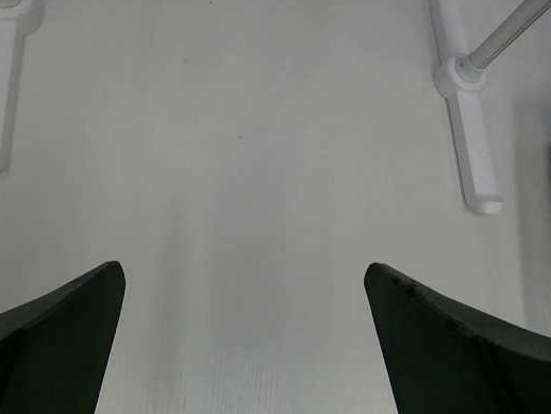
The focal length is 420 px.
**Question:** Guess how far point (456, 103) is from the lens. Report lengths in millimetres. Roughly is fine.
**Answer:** I'd estimate 524 mm.

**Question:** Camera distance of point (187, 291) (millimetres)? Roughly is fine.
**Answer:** 369 mm, roughly.

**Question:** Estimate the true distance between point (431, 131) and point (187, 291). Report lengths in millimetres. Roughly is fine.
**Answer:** My estimate is 349 mm.

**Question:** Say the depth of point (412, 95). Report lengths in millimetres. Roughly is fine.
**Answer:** I'd estimate 529 mm.

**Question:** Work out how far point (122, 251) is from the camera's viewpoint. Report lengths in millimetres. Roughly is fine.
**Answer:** I'd say 365 mm.

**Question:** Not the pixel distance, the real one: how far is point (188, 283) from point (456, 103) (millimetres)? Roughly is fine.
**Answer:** Best guess: 391 mm.

